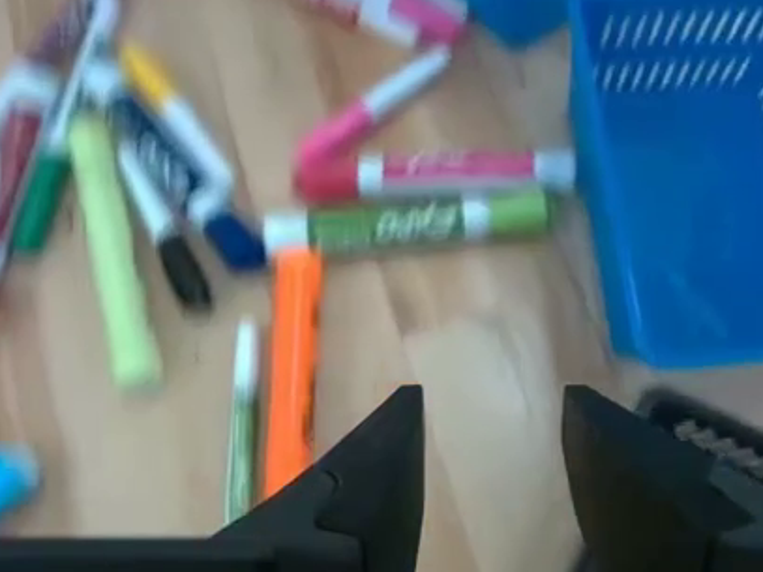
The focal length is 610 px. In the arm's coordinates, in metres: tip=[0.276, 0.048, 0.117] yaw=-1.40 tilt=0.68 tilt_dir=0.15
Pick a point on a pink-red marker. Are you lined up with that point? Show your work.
Pink-red marker: at (426, 175)
Where the gripper would land if it went straight down: (456, 458)
Gap right in the image ≈ -0.013 m
Gap up in the image ≈ 0.115 m
Image right, in the arm's axes = (cos(yaw), sin(yaw)) = (cos(-1.40), sin(-1.40)) = (0.170, -0.985)
Image up, in the arm's axes = (-sin(yaw), cos(yaw)) = (0.985, 0.170)
Move = gap right × image right + gap up × image up = -0.013 × (0.170, -0.985) + 0.115 × (0.985, 0.170) = (0.111, 0.032) m
Target = tip + move = (0.276, 0.048) + (0.111, 0.032) = (0.387, 0.080) m
Length of the move = √(0.111² + 0.032²) = 0.116 m
Lined up (within 0.02 m)? 0.116 ≥ 0.02, so no
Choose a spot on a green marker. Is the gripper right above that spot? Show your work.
Green marker: at (426, 222)
Where the gripper would land if it went straight down: (456, 458)
Gap right in the image ≈ -0.012 m
Gap up in the image ≈ 0.093 m
Image right, in the arm's axes = (cos(yaw), sin(yaw)) = (cos(-1.40), sin(-1.40)) = (0.170, -0.985)
Image up, in the arm's axes = (-sin(yaw), cos(yaw)) = (0.985, 0.170)
Move = gap right × image right + gap up × image up = -0.012 × (0.170, -0.985) + 0.093 × (0.985, 0.170) = (0.090, 0.028) m
Target = tip + move = (0.276, 0.048) + (0.090, 0.028) = (0.366, 0.076) m
Length of the move = √(0.090² + 0.028²) = 0.094 m
Lined up (within 0.02 m)? 0.094 ≥ 0.02, so no
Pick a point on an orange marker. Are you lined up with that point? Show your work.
Orange marker: at (297, 263)
Where the gripper would land if it went straight down: (456, 458)
Gap right in the image ≈ -0.064 m
Gap up in the image ≈ 0.075 m
Image right, in the arm's axes = (cos(yaw), sin(yaw)) = (cos(-1.40), sin(-1.40)) = (0.170, -0.985)
Image up, in the arm's axes = (-sin(yaw), cos(yaw)) = (0.985, 0.170)
Move = gap right × image right + gap up × image up = -0.064 × (0.170, -0.985) + 0.075 × (0.985, 0.170) = (0.063, 0.076) m
Target = tip + move = (0.276, 0.048) + (0.063, 0.076) = (0.339, 0.124) m
Length of the move = √(0.063² + 0.076²) = 0.099 m
Lined up (within 0.02 m)? 0.099 ≥ 0.02, so no
